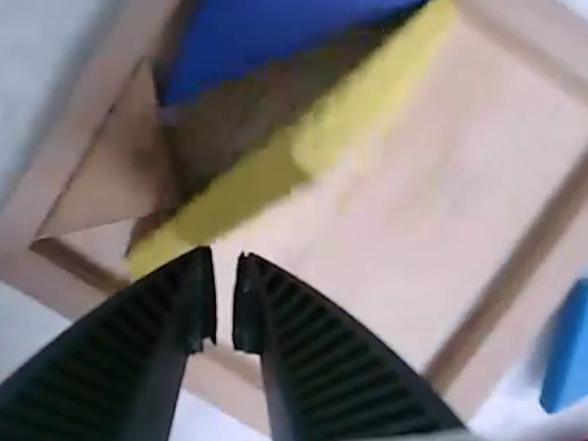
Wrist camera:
[request] Need depth of the pale wooden triangle located at 108,179 from the camera. I need it in mm. Say it as you would aloud.
[reply] one hundred fifty-four millimetres
[request] What depth does the camera see the point at 419,405 at? I need it in mm. Say it as you would aloud.
[reply] eighty-nine millimetres
[request] Need the closer of the point at 126,309 and the point at 169,168 to the camera.
[reply] the point at 126,309
[request] Distance from camera: which is greater, the point at 45,375 or the point at 13,221?
[reply] the point at 13,221
[request] Depth to the point at 278,116, please. I need it in mm. Say it as you would aloud.
[reply] one hundred fifty-one millimetres
[request] So how far away from us is the point at 428,327 in this picture? I need it in mm. Say it as you would aloud.
[reply] one hundred seventy millimetres
